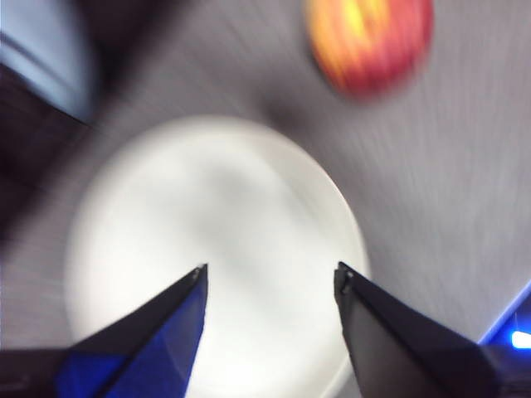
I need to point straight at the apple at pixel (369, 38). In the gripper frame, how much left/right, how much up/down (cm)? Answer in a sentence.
The in-plane displacement from the gripper axis to the apple at pixel (369, 38) amounts to 5.3cm right and 8.2cm up.
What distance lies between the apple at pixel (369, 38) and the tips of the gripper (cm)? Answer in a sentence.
From the end effector fingertips to the apple at pixel (369, 38) it is 14.6cm.
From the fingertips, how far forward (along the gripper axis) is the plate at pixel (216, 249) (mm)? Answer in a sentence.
The forward distance from the fingertips along the gripper's pointing direction to the plate at pixel (216, 249) is 131mm.
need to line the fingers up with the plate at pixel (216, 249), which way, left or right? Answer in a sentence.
With respect to the fingers, the plate at pixel (216, 249) is located on the left.
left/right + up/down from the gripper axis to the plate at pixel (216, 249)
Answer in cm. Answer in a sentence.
The alignment correction needed for the plate at pixel (216, 249) in the gripper's frame is 4.0cm left and 5.9cm down.
